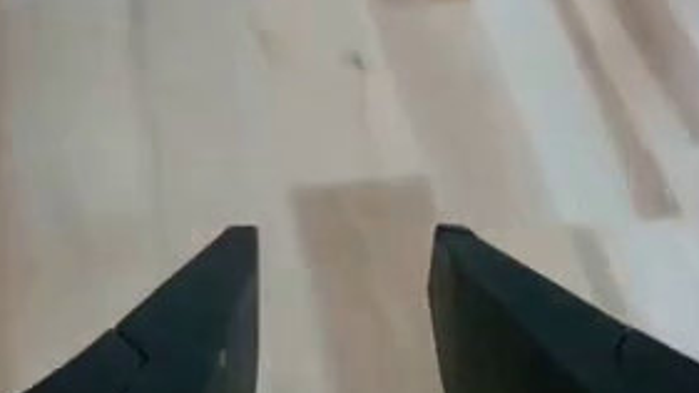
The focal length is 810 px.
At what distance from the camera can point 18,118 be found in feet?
0.82

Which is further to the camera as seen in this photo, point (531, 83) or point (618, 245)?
point (531, 83)

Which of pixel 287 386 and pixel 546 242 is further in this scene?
pixel 546 242

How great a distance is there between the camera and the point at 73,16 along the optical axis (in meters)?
0.27

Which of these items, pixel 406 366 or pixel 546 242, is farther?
pixel 546 242

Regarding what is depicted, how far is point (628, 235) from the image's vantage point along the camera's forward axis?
0.919 ft

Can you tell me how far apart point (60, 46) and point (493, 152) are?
0.15 metres

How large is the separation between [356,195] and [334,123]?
0.03 m

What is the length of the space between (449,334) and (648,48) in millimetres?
260

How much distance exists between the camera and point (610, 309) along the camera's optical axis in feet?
0.87

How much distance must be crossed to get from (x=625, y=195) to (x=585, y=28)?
0.07 metres

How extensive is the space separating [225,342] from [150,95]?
205 mm

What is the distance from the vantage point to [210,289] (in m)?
0.08

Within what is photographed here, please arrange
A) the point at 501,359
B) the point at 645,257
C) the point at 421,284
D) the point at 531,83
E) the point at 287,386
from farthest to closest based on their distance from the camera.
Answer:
the point at 531,83 → the point at 645,257 → the point at 421,284 → the point at 287,386 → the point at 501,359

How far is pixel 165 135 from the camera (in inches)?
10.22

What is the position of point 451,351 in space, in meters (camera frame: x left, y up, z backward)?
(-0.012, -0.018, -0.100)

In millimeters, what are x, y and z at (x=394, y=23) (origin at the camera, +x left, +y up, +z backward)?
(-16, 66, -303)

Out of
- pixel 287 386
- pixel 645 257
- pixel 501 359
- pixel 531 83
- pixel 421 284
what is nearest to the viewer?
pixel 501 359

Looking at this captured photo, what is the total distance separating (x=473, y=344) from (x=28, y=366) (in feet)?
0.53

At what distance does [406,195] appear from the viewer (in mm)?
269

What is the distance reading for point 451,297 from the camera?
99 millimetres

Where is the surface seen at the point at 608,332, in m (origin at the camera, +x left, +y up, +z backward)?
(-0.024, -0.012, -0.078)

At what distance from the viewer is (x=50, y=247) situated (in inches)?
9.18
